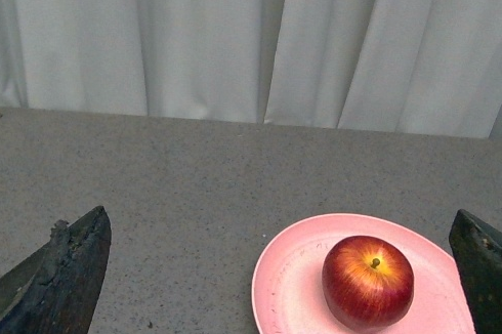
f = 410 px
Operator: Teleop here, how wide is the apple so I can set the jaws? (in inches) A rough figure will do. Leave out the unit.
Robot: 3
